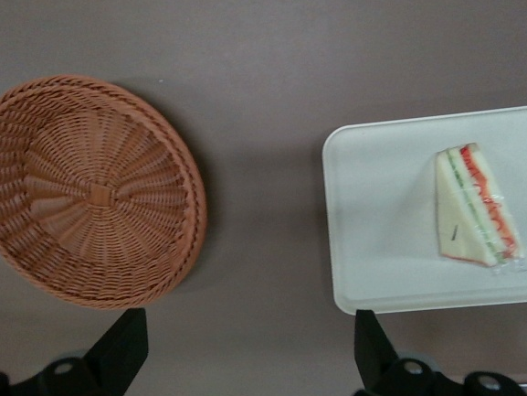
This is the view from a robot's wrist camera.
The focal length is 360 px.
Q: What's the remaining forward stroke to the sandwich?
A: Approx. 0.228 m.
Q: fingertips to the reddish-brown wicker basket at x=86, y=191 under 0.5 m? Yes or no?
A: Yes
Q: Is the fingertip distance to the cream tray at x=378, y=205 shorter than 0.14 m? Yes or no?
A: No
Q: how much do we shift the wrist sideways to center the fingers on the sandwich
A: My estimate is 0.228 m right.
